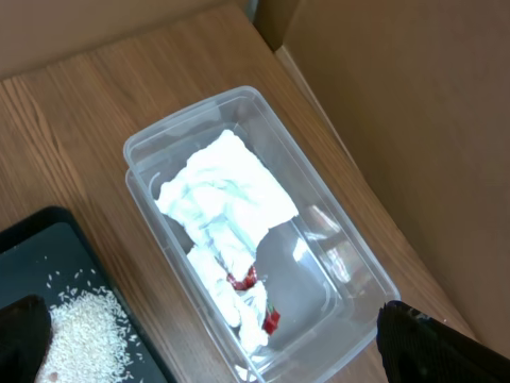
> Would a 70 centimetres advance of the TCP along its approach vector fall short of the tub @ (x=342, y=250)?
no
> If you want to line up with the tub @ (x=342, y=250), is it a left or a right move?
right
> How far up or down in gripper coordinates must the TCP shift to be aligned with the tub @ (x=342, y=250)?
down by 18.2 centimetres
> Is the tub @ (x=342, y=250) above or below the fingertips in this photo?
above
